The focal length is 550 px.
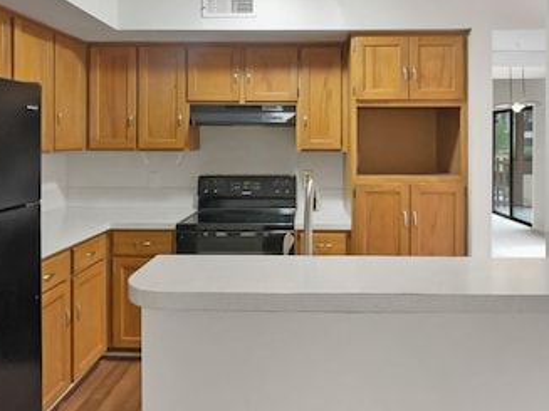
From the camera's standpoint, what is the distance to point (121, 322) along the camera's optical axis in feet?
12.4

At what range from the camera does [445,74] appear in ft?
11.3

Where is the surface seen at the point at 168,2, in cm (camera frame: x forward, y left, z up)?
(340, 66, 127)

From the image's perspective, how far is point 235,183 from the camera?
4.20 m

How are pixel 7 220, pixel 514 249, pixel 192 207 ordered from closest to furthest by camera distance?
pixel 7 220 < pixel 192 207 < pixel 514 249

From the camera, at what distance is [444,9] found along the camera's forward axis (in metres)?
3.33

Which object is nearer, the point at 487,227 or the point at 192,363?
the point at 192,363

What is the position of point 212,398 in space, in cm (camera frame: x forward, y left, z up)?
(136, 15, -46)

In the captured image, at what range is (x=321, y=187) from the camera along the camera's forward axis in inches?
166

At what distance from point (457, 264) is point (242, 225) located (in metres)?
2.27

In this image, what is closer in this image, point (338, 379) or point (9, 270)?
point (338, 379)

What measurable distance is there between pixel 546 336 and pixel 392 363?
1.23 ft

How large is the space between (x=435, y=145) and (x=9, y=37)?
2.89m

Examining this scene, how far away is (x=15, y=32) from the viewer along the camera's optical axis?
2984 millimetres

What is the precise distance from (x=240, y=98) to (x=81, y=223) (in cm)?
136

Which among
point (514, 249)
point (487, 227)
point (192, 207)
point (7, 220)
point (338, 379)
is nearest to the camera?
point (338, 379)

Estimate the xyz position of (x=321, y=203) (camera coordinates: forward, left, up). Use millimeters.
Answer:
(4191, -364, 20)

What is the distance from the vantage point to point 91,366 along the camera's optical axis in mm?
3564

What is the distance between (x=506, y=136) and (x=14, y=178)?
7443mm

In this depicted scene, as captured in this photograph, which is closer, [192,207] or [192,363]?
[192,363]

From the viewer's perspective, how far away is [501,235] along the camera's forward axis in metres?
7.13

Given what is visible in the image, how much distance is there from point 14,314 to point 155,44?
2260mm

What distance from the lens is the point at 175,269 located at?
1.45m
